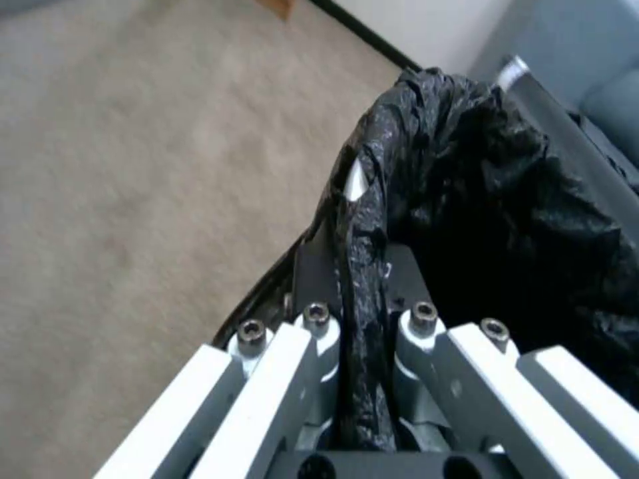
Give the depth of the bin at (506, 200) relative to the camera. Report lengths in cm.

19.4 centimeters

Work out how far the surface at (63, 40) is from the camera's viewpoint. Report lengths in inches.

21.9 inches

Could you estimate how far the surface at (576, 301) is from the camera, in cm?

20.4 centimeters

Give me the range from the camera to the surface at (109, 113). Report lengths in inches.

20.7 inches

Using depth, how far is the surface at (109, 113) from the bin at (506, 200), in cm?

58.2 centimeters

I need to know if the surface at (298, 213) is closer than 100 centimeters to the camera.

yes

